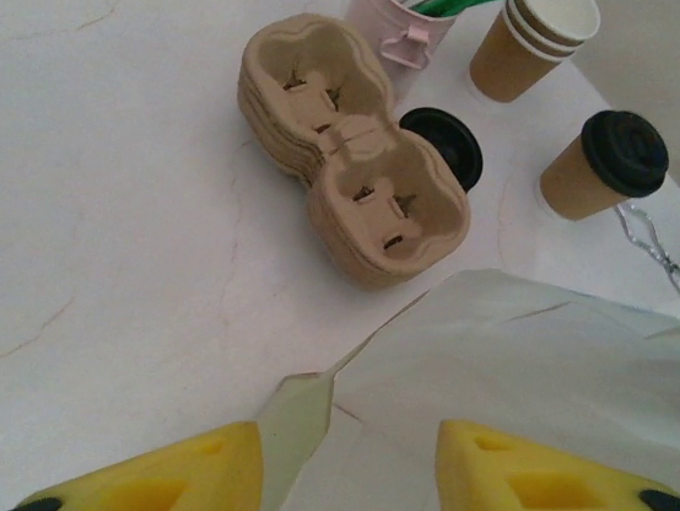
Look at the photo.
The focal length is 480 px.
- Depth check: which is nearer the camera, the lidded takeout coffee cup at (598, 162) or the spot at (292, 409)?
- The spot at (292, 409) is the nearer one.
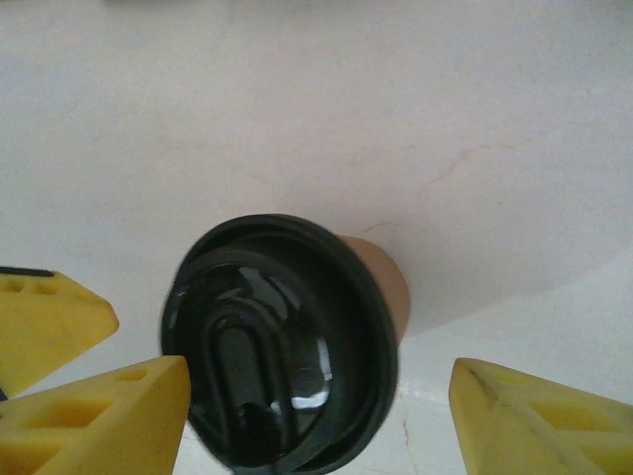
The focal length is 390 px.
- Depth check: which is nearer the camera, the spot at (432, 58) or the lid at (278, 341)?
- The lid at (278, 341) is the nearer one.
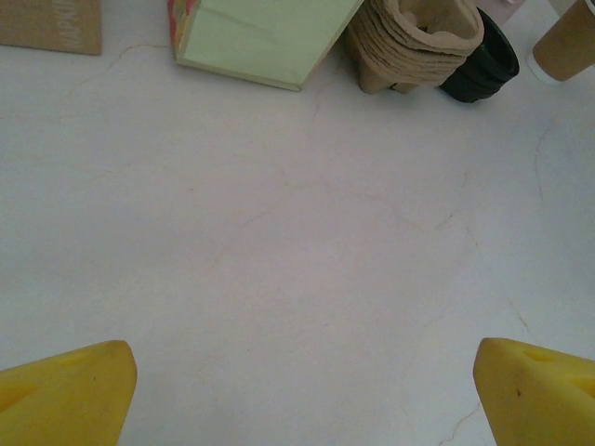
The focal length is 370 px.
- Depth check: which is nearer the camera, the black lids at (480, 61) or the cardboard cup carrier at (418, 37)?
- The cardboard cup carrier is the nearer one.
